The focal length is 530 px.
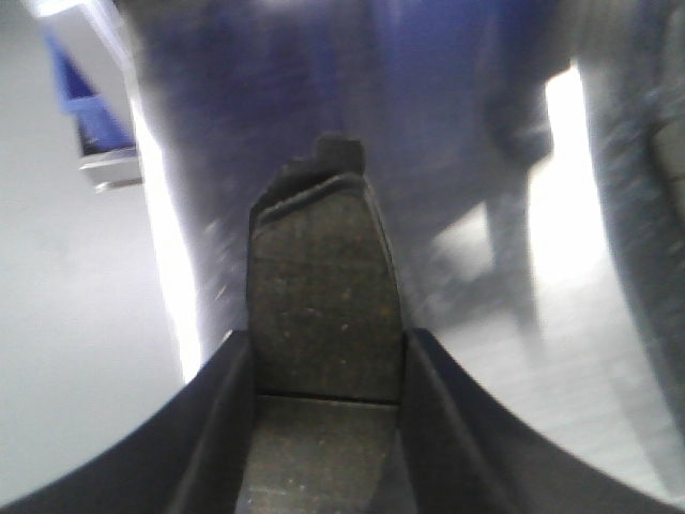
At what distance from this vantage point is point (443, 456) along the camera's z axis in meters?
0.09

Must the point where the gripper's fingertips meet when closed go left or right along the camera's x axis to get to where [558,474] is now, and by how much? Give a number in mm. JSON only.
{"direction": "right", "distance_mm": 29}

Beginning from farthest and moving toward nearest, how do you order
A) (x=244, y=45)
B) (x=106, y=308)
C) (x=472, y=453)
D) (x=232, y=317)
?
(x=106, y=308) > (x=244, y=45) > (x=232, y=317) > (x=472, y=453)

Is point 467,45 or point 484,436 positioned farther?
point 467,45

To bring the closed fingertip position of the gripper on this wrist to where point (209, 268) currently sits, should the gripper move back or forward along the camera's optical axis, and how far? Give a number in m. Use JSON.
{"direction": "forward", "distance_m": 0.305}

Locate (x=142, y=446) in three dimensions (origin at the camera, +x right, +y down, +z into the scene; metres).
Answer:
(-0.026, 0.030, 0.074)

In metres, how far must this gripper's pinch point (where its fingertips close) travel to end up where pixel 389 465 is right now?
0.12

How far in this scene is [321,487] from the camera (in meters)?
0.12

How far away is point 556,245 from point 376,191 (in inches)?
6.00

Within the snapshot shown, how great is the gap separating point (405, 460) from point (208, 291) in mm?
322

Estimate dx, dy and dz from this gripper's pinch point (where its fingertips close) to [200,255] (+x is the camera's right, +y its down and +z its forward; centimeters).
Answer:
(-10.4, -1.2, 30.8)

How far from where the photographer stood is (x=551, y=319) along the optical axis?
0.41m

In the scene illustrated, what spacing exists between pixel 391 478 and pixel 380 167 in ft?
0.87

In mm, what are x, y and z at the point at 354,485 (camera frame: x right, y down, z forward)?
(6, 56, 119)

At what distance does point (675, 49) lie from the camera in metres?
0.49

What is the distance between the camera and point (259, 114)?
0.47 metres

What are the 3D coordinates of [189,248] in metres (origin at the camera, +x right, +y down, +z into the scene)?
(-0.113, 0.013, 0.430)

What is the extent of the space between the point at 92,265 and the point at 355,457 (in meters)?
1.26

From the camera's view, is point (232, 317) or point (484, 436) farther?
point (232, 317)

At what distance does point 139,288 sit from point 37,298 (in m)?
0.23

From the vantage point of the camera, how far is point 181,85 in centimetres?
47.4

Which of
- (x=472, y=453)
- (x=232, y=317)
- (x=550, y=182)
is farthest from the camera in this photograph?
(x=550, y=182)

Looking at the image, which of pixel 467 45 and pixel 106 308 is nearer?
pixel 467 45

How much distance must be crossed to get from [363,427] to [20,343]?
4.257 ft

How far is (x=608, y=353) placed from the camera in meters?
0.41

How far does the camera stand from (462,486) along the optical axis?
78 mm

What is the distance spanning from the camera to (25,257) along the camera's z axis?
1.25 meters
